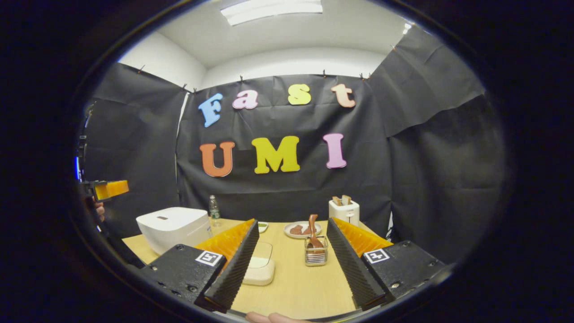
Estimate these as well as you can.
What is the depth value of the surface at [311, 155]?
109.7 cm
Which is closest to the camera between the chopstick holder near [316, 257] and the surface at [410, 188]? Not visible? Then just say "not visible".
The chopstick holder near [316, 257]
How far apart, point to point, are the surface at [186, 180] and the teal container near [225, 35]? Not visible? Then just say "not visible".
not visible
